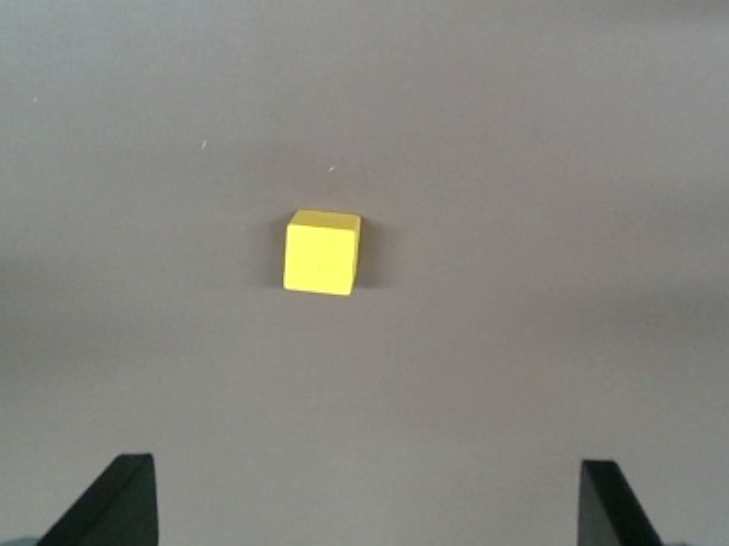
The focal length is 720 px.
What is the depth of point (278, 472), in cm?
61.7
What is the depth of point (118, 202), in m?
0.562
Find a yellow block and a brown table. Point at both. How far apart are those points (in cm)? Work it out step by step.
Yellow block: at (321, 250), depth ≈ 52.3 cm
Brown table: at (716, 138), depth ≈ 54.9 cm
Offset across the image ≈ 30.9 cm
Depth offset = 54.9 - 52.3 = 2.6 cm
Total distance = √(offset across the image² + depth offset²) = √(30.9² + 2.6²) = 31.0 cm
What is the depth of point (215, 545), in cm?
63.4
